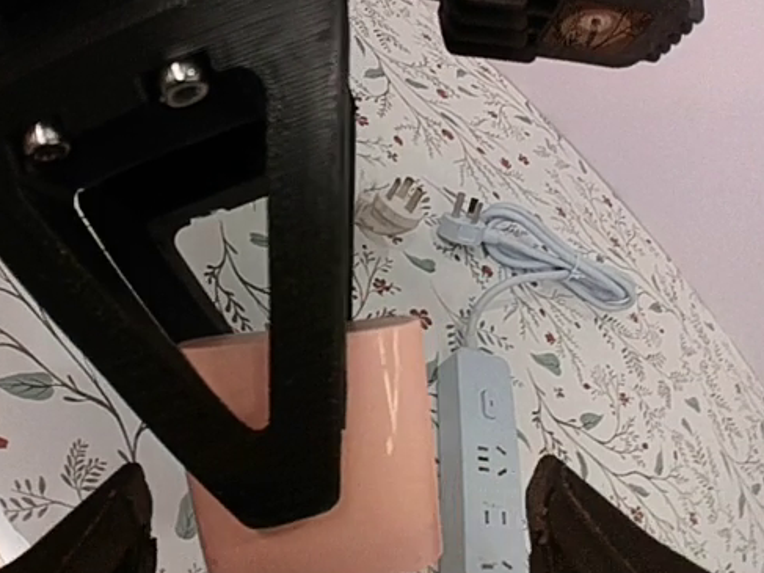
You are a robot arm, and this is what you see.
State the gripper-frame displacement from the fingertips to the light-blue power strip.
right: 78 millimeters, down: 177 millimeters and forward: 73 millimeters
